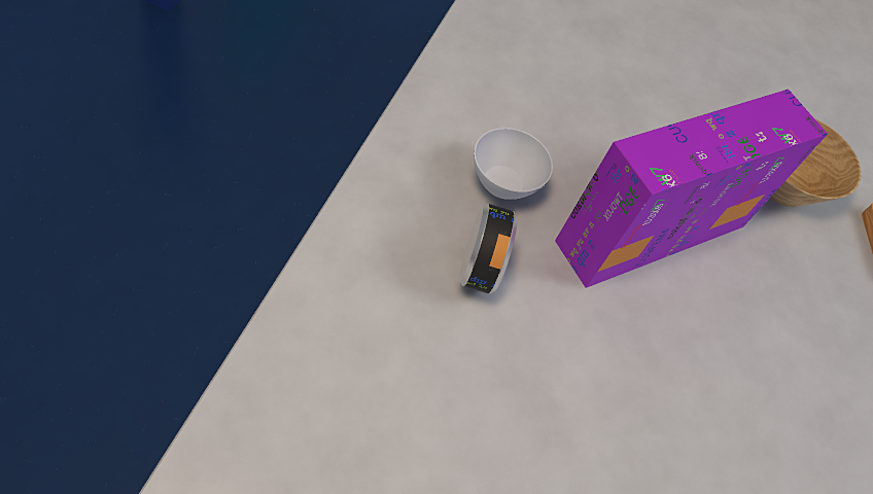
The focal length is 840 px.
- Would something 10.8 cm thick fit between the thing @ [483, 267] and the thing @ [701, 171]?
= No
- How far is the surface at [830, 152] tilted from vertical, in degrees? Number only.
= 27
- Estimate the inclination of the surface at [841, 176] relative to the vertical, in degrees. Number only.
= 27
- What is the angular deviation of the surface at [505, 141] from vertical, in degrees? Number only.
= 23
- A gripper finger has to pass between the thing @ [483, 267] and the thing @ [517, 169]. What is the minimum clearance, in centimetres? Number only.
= 3.4
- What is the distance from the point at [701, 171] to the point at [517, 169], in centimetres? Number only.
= 22.6
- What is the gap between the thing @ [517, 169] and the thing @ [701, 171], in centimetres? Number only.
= 4.3
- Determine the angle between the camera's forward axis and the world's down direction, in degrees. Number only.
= 35
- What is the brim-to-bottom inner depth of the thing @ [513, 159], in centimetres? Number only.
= 4.0
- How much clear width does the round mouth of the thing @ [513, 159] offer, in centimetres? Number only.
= 8.4
